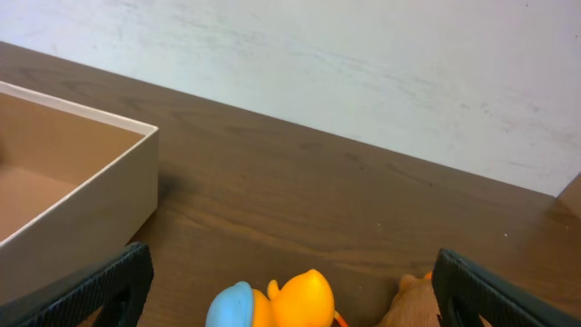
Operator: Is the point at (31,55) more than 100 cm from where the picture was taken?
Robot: no
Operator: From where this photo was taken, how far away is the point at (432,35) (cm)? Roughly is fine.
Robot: It's roughly 50 cm from the lens.
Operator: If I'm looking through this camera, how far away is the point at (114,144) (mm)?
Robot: Roughly 282 mm.
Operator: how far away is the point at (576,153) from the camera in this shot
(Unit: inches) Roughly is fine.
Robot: 22 in.
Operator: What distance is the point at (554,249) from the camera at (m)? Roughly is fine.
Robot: Approximately 0.45 m.
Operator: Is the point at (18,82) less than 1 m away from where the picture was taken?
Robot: yes
